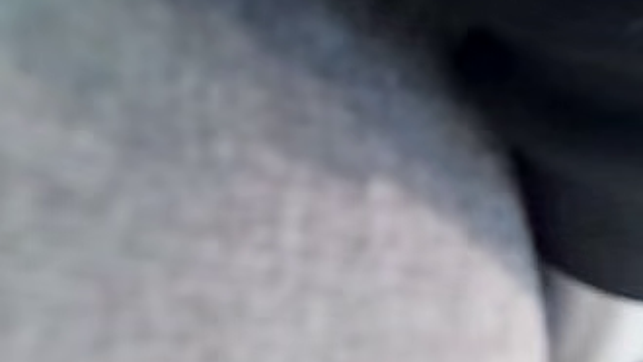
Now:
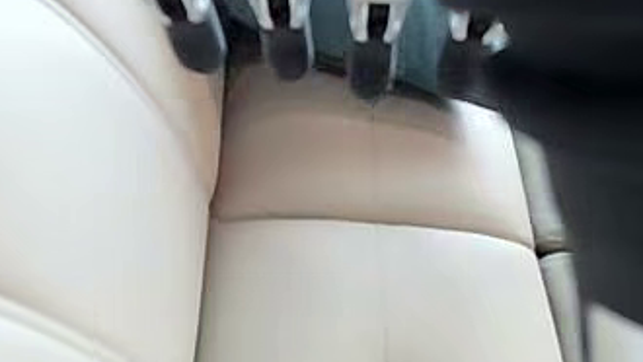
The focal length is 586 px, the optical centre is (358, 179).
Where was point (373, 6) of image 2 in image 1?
moved
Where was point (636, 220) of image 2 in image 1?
on the gripper
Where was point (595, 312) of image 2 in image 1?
on the gripper
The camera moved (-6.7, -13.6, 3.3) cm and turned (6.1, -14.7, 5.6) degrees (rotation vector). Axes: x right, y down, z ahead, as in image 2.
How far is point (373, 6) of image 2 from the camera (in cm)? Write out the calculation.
Same point in image 1: it moved, so can't triangulate
Estimated depth ≈ 15.8 cm
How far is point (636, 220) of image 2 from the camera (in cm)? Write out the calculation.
Same point in image 1: it moves with the camera, so can't triangulate
Estimated depth ≈ 6.2 cm
